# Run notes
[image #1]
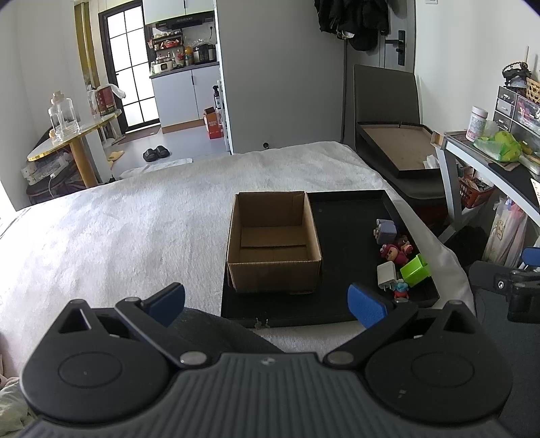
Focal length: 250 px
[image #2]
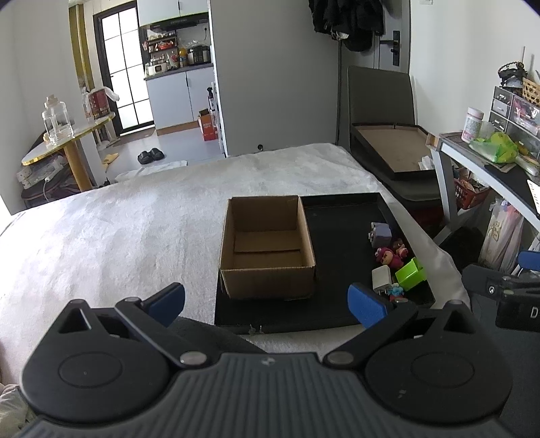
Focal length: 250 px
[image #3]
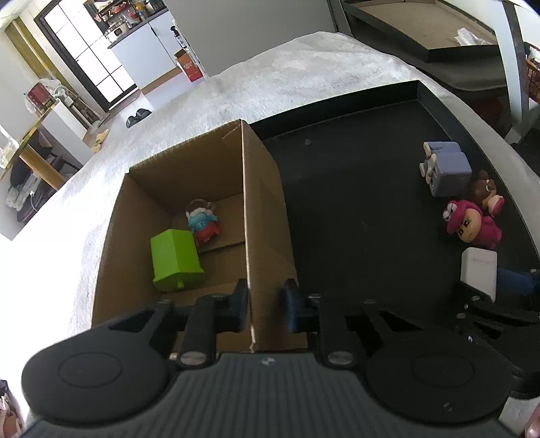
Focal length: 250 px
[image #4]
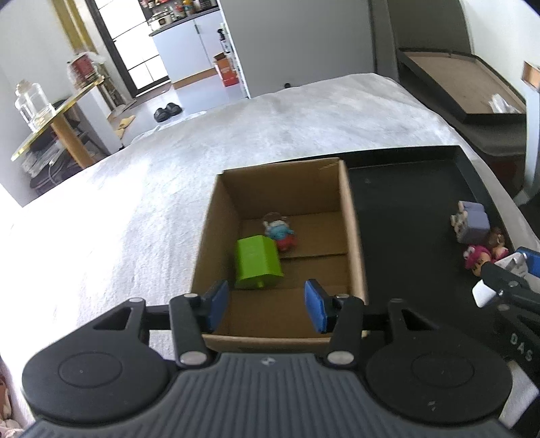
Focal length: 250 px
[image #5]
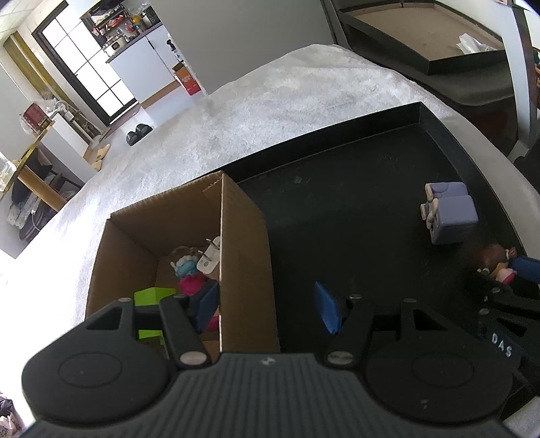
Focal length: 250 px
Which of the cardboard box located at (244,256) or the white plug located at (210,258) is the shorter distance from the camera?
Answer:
the cardboard box
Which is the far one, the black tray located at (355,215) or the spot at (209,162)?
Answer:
the spot at (209,162)
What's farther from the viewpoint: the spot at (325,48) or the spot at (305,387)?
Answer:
the spot at (325,48)
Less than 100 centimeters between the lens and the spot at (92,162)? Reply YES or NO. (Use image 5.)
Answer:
NO
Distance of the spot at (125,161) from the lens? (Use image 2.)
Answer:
214.3 centimeters
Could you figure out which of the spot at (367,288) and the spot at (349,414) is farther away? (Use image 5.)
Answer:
the spot at (367,288)
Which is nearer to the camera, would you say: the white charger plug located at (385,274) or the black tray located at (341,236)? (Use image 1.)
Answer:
the white charger plug
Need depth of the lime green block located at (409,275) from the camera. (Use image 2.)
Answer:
40.0 centimeters
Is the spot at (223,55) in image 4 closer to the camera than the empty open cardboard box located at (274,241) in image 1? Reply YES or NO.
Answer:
NO
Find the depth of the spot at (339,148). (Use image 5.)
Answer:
28.6 centimeters
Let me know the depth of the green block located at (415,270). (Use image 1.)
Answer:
39.9 centimeters
